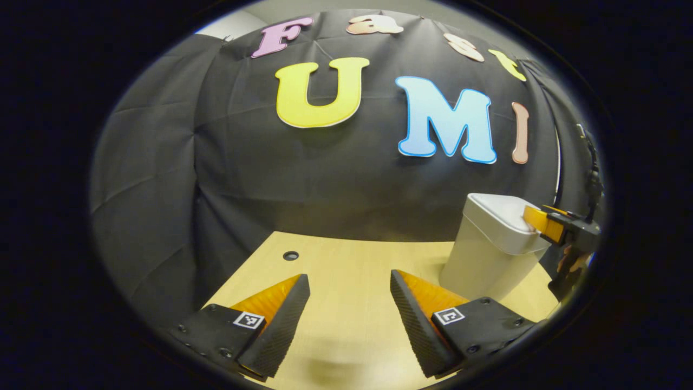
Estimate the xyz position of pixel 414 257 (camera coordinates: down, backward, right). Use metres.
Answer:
(0.226, -0.543, 0.237)

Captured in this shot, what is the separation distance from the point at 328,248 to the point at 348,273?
5.73 inches

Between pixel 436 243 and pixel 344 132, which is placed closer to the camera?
pixel 344 132

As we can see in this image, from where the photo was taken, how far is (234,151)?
57.6 centimetres

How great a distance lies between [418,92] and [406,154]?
0.265 m

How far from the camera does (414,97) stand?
1.488 feet

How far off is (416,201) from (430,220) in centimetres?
10.8

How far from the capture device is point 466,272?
29.6 centimetres

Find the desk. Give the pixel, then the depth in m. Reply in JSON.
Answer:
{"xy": [346, 265], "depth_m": 0.508}

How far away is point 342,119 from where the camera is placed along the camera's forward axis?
0.501 metres

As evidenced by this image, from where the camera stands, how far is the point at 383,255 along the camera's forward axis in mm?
556

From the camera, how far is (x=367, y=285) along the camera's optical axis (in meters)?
0.422

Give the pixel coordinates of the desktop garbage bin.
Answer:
(490,252)

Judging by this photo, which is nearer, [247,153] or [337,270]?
[337,270]

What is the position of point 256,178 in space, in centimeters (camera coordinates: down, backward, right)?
(-9.7, -60.3, -34.7)

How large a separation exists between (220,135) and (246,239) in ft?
1.818

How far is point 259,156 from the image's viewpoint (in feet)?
1.881

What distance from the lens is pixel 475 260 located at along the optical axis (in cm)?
27.5
